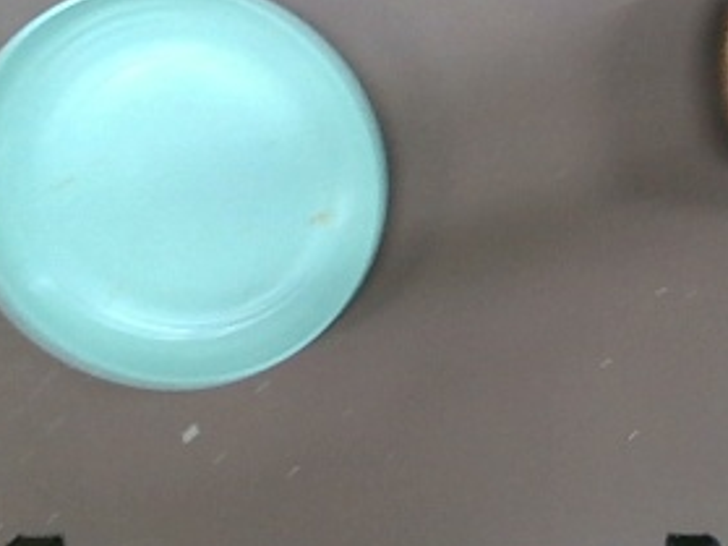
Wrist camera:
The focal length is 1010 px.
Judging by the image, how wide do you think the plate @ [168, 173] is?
19.9cm
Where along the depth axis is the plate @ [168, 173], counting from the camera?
49.3cm
